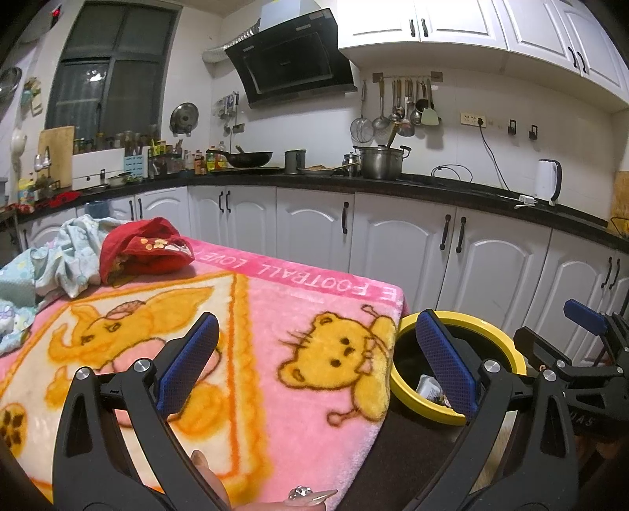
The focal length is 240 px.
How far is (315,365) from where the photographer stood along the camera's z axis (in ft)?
0.84

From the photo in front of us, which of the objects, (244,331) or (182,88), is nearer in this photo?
(244,331)

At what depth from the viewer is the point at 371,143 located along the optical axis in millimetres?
1333

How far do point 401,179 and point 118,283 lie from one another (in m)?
1.34

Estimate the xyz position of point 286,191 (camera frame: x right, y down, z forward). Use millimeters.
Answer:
(-128, -265, 1079)

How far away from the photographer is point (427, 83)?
3.424 feet

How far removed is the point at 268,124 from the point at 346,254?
1.31 meters

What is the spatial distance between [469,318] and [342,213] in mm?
646

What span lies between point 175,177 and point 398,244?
1710 mm

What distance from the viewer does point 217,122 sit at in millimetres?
1959

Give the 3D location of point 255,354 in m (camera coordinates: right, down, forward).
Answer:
(-0.071, 0.127, 0.270)

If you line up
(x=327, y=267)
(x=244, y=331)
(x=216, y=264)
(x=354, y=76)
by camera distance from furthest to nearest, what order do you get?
(x=354, y=76) > (x=327, y=267) > (x=216, y=264) > (x=244, y=331)

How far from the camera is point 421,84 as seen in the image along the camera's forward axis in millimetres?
1061

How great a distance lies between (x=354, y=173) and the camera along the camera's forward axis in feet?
4.29

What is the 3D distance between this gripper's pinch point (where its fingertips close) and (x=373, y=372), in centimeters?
17.2

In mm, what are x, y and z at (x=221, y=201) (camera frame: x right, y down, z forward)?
(-546, -286, 1340)

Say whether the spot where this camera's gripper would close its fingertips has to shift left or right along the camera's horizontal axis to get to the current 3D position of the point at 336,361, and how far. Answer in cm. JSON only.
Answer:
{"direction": "right", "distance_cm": 2.7}

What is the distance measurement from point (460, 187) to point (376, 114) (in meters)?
0.65

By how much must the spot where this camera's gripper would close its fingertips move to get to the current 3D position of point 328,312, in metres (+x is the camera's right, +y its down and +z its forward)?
(0.022, 0.062, 0.236)

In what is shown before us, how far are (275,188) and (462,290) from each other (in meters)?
0.92

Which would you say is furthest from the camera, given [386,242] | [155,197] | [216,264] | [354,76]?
[155,197]

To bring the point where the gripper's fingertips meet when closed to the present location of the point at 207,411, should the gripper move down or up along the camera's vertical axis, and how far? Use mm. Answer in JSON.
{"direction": "down", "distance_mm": 121}

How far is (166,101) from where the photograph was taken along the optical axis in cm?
156.6

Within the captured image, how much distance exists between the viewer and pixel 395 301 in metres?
0.41

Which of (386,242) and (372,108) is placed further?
(372,108)

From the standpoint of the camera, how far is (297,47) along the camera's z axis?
3.704ft

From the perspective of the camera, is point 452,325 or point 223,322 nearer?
point 223,322
